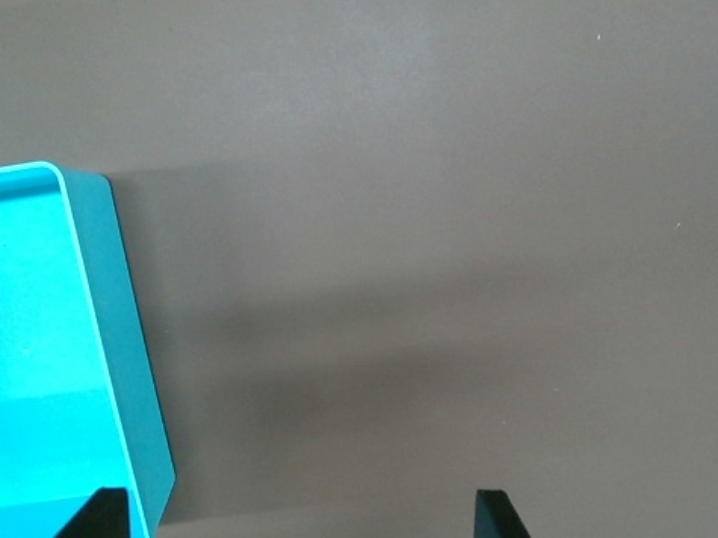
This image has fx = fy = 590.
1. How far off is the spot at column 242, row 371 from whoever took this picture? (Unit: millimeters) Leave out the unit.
535
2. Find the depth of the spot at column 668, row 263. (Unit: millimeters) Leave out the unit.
523
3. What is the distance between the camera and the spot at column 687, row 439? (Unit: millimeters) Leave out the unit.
553
